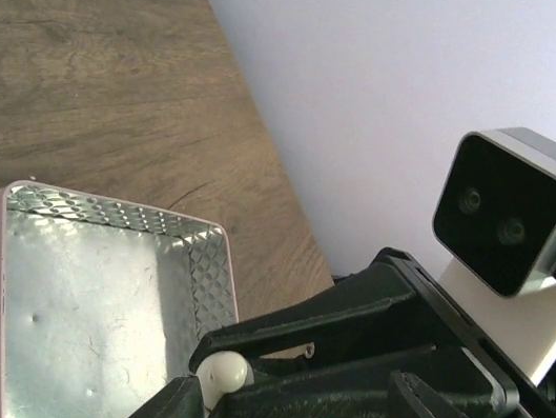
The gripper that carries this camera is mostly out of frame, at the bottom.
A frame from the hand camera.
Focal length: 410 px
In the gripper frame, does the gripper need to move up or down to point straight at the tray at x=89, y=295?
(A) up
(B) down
(B) down
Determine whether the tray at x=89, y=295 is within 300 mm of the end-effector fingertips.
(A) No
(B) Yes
(B) Yes
